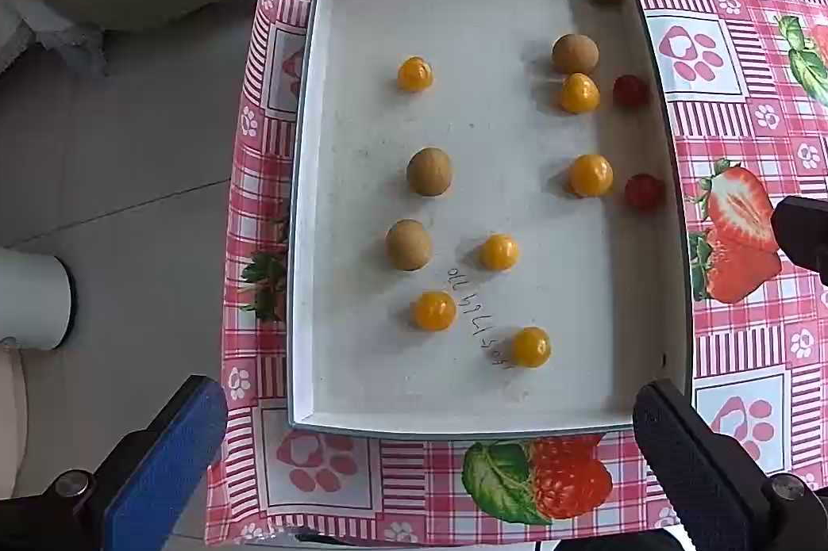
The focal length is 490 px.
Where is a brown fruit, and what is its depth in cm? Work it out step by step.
Position in the image: (429, 172)
Endpoints: (429, 147), (429, 196)
Span in pixels = 196 - 147 = 49 px
Physical span ≈ 2.6 cm
Distance from the camera = focal length × physical span / span in pixels = 490 × 2.6 / 49 = 26.0 cm
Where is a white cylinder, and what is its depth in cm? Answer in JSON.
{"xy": [9, 297], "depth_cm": 76.7}
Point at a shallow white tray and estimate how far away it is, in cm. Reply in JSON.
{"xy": [601, 272], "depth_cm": 26.2}
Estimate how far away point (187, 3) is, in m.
0.887
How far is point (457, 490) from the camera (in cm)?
25.1
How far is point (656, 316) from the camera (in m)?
0.253
